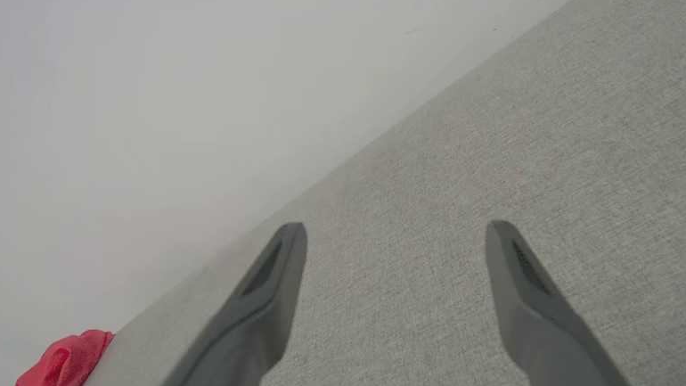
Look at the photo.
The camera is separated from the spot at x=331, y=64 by 58.1 centimeters.
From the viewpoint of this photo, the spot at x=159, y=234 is 76.1 centimeters away.
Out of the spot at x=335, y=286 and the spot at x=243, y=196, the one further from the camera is the spot at x=243, y=196.
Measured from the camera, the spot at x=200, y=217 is 73.9 centimeters away.
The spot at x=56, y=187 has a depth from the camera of 70.6 centimeters.
